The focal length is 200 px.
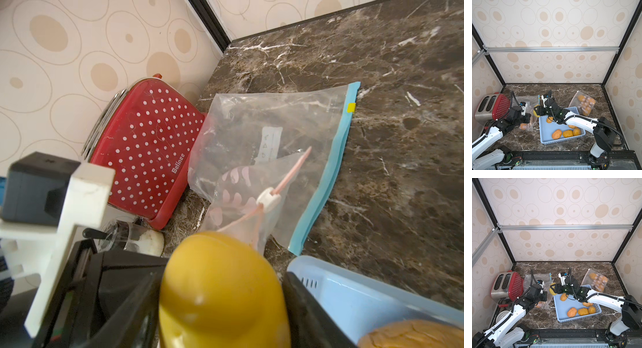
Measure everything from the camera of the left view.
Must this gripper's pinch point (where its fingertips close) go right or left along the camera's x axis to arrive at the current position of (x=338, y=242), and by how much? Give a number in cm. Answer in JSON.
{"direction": "right", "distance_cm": 13.6}

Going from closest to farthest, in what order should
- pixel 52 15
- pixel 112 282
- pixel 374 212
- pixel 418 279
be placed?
pixel 112 282 < pixel 418 279 < pixel 374 212 < pixel 52 15

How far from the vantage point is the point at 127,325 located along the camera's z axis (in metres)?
0.063

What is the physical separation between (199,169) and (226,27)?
480 mm

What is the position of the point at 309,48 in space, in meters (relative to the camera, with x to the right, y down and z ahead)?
(0.158, -0.241, 0.408)

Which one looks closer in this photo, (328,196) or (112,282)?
(112,282)

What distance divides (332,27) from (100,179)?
486 mm

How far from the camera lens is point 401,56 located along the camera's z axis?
0.299 meters

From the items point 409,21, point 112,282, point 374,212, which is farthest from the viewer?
point 409,21

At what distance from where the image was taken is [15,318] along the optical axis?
4.53 inches

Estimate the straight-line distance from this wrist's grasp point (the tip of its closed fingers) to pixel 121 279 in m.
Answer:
0.087

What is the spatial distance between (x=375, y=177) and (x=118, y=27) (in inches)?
23.32

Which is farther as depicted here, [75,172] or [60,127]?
[60,127]

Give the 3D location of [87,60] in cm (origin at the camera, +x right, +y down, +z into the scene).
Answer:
(-32.7, -23.9, 42.0)

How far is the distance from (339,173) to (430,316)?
15.6cm

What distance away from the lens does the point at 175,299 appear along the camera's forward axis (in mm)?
71

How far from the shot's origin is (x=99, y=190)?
97 mm

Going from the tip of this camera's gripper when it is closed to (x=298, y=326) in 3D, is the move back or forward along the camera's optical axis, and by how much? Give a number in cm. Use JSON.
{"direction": "back", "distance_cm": 1.7}

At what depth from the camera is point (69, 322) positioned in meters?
0.106

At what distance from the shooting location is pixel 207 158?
0.393 metres

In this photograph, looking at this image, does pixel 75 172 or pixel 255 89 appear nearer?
pixel 75 172

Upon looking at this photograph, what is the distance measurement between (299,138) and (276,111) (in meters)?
0.079

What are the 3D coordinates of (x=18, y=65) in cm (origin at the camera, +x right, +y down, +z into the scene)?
(-40.9, -19.3, 34.7)

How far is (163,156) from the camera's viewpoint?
384mm

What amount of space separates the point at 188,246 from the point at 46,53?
0.527 metres

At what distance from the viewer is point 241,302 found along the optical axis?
0.227 feet

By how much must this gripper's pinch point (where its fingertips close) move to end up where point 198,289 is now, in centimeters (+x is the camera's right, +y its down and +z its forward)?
(-0.7, -1.1, -2.5)
